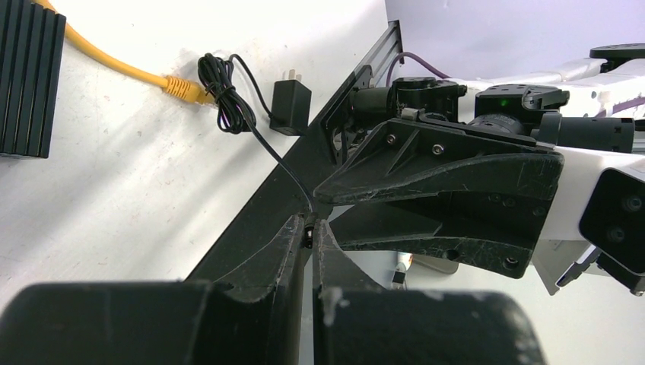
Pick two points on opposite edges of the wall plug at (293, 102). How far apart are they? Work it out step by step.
Physical span ≈ 4.3 cm
Endpoints: (271, 100), (311, 104)
Apparent span = √((311 - 271)² + (104 - 100)²) = 40 px
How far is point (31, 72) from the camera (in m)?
0.14
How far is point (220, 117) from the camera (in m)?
0.24
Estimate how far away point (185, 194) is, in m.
0.24
